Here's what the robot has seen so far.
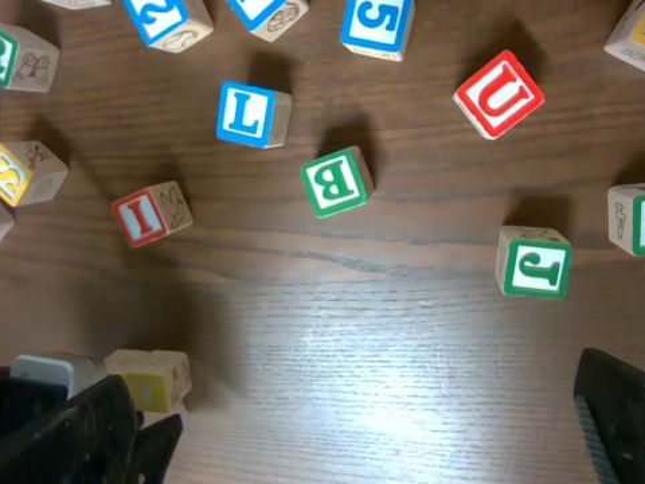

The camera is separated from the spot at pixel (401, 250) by 26.0 centimeters.
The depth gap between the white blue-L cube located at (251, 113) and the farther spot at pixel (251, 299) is 6.3 centimeters.
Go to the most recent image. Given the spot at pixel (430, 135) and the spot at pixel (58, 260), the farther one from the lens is the spot at pixel (58, 260).
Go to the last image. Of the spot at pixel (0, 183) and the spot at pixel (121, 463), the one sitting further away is the spot at pixel (0, 183).
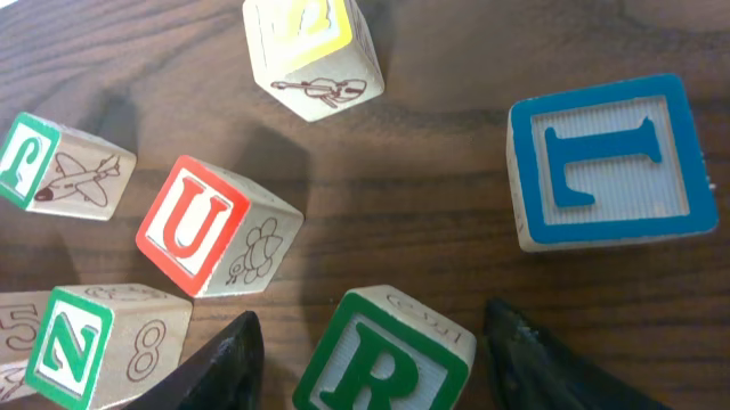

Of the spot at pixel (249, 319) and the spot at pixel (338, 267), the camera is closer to the spot at pixel (249, 319).
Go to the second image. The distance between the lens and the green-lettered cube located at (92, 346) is 10.5 centimeters.
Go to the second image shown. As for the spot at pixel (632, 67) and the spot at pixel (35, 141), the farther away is the spot at pixel (35, 141).
